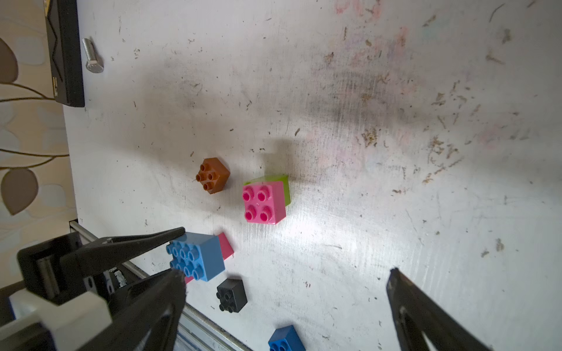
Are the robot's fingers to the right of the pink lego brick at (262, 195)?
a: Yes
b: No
a
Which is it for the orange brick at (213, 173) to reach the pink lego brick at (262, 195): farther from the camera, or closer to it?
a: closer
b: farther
a
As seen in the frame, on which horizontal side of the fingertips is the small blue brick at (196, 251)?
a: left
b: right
a
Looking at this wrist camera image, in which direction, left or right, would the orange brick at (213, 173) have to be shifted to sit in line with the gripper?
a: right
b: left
a
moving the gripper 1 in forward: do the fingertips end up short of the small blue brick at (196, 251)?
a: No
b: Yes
b
